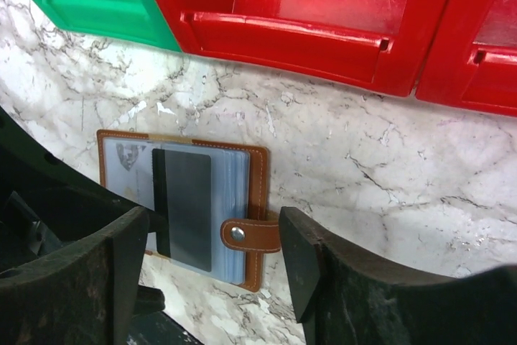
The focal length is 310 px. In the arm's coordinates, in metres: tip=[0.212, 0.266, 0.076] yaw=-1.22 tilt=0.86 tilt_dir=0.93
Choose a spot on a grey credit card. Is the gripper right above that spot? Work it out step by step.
Grey credit card: pixel (180, 168)
Going straight down, the gripper lands at: (267, 188)
Error right in the image ≈ -0.060 m
Error up in the image ≈ 0.009 m
Image right, in the arm's axes = (cos(yaw), sin(yaw)) = (cos(-1.22), sin(-1.22)) = (0.344, -0.939)
Image up, in the arm's axes = (-sin(yaw), cos(yaw)) = (0.939, 0.344)
Move = error right × image right + error up × image up = -0.060 × (0.344, -0.939) + 0.009 × (0.939, 0.344) = (-0.012, 0.059) m
Goal = tip + move = (0.212, 0.266) + (-0.012, 0.059) = (0.200, 0.325) m
Length of the move = √((-0.012)² + 0.059²) = 0.060 m
Lined up (within 0.02 m)? 0.060 ≥ 0.02, so no
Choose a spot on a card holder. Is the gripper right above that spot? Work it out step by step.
Card holder: pixel (250, 235)
Going straight down, the gripper lands at: (267, 188)
Error right in the image ≈ -0.002 m
Error up in the image ≈ -0.027 m
Image right, in the arm's axes = (cos(yaw), sin(yaw)) = (cos(-1.22), sin(-1.22)) = (0.344, -0.939)
Image up, in the arm's axes = (-sin(yaw), cos(yaw)) = (0.939, 0.344)
Move = error right × image right + error up × image up = -0.002 × (0.344, -0.939) + (-0.027) × (0.939, 0.344) = (-0.026, -0.007) m
Goal = tip + move = (0.212, 0.266) + (-0.026, -0.007) = (0.186, 0.259) m
Length of the move = √((-0.026)² + (-0.007)²) = 0.027 m
Lined up (within 0.02 m)? 0.027 ≥ 0.02, so no
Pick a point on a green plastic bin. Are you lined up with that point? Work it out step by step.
Green plastic bin: pixel (126, 19)
Going straight down, the gripper lands at: (267, 188)
Error right in the image ≈ -0.075 m
Error up in the image ≈ 0.102 m
Image right, in the arm's axes = (cos(yaw), sin(yaw)) = (cos(-1.22), sin(-1.22)) = (0.344, -0.939)
Image up, in the arm's axes = (-sin(yaw), cos(yaw)) = (0.939, 0.344)
Move = error right × image right + error up × image up = -0.075 × (0.344, -0.939) + 0.102 × (0.939, 0.344) = (0.070, 0.106) m
Goal = tip + move = (0.212, 0.266) + (0.070, 0.106) = (0.282, 0.372) m
Length of the move = √(0.070² + 0.106²) = 0.127 m
Lined up (within 0.02 m)? 0.127 ≥ 0.02, so no
